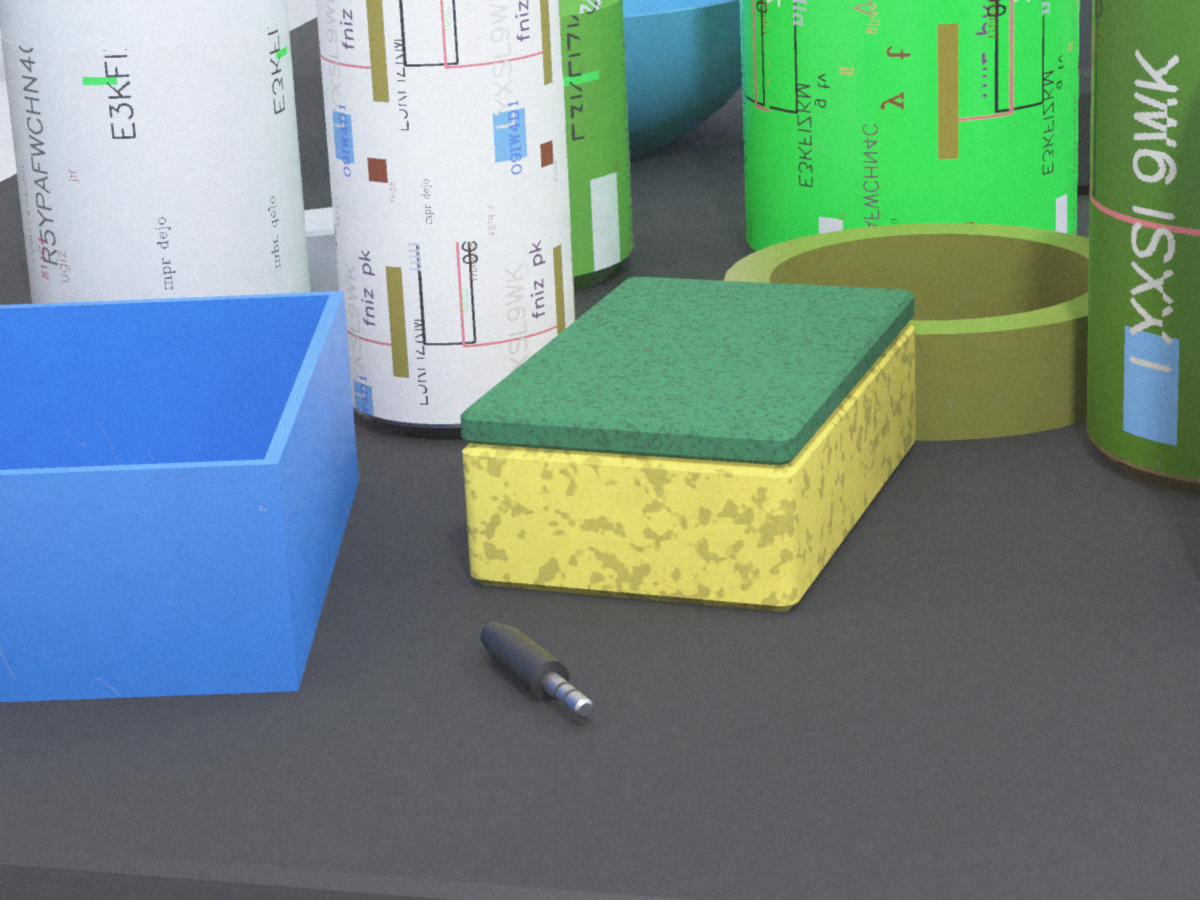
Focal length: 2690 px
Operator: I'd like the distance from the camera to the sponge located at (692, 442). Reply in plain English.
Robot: The camera is 488 millimeters from the sponge located at (692, 442).
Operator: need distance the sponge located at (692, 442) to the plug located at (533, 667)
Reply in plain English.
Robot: Close to 55 millimeters.
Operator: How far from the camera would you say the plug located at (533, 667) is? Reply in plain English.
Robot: 460 millimeters from the camera.
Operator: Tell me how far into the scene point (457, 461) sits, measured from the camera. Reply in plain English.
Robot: The camera is 585 millimeters from point (457, 461).
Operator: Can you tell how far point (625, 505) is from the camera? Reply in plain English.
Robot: Point (625, 505) sits about 496 millimeters away.
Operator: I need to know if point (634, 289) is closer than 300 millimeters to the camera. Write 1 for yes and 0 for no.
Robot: 0
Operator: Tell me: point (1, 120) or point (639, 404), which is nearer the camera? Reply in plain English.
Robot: Looks like point (639, 404).
